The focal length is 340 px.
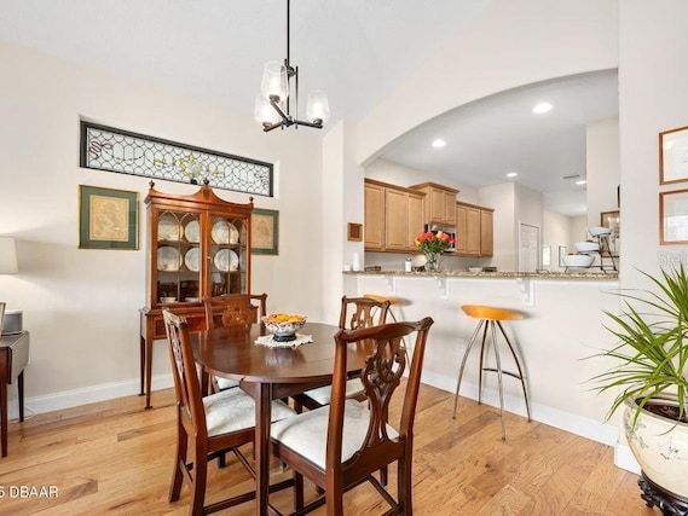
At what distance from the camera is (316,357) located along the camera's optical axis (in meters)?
1.60

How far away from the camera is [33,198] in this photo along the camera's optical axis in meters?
2.65

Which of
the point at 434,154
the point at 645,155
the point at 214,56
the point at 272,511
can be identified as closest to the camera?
the point at 272,511

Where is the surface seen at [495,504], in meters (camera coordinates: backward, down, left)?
(-1.70, 1.22, -0.75)

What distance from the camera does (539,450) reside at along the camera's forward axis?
2200 millimetres

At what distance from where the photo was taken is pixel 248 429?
1.54 metres

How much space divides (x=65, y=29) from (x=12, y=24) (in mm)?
320

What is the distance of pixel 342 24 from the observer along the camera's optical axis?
303cm

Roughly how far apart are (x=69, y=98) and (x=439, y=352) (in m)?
3.87

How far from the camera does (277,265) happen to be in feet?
12.9

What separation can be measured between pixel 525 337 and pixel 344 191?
2435mm

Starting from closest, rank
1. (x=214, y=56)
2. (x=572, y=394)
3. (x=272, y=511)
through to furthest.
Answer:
(x=272, y=511) → (x=572, y=394) → (x=214, y=56)

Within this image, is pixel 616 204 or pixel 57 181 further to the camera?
pixel 616 204

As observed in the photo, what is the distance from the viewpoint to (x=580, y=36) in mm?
2389

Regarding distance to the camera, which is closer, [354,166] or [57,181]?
[57,181]

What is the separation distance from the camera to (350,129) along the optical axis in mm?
4140

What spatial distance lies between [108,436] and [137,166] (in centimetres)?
222

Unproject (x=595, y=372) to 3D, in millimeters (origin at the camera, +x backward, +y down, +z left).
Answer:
(-2336, 784, -1719)

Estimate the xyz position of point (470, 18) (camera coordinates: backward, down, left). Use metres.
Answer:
(-3.04, -2.12, -1.13)

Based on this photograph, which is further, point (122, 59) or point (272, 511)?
point (122, 59)

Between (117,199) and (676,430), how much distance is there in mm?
3929

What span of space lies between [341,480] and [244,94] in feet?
11.3

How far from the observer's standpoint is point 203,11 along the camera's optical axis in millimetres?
2684
